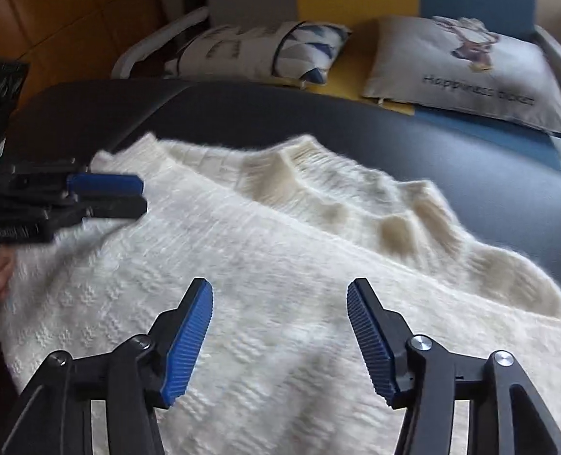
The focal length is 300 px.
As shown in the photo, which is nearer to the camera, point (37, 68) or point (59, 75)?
point (37, 68)

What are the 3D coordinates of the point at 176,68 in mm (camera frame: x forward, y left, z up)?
(762, 312, 475)

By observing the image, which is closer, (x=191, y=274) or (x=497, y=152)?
(x=191, y=274)

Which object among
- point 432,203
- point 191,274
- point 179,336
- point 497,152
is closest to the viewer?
point 179,336

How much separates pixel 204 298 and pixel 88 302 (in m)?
0.101

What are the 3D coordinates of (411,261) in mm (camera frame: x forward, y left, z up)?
(166, -79, -21)

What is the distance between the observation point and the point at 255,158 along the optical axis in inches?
8.96

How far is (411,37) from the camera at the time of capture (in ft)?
1.834

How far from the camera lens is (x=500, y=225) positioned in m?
0.183

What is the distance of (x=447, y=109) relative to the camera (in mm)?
558

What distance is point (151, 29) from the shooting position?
123.7cm

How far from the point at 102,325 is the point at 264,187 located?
0.462ft

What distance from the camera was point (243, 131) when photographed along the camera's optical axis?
0.293 meters

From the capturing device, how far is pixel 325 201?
0.201m

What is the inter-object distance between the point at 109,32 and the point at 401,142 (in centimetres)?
148.7

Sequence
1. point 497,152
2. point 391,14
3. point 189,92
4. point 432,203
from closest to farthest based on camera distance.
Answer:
point 432,203 → point 497,152 → point 189,92 → point 391,14

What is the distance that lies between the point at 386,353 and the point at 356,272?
0.081 metres

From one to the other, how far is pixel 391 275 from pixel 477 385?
91 mm

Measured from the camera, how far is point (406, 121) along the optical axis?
10.46 inches

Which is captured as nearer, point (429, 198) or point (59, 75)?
point (429, 198)

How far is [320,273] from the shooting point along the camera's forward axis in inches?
6.17

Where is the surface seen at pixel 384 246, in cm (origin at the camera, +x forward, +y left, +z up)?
(17.6, -6.4, -1.2)

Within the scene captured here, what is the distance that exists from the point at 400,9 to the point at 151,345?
951 mm
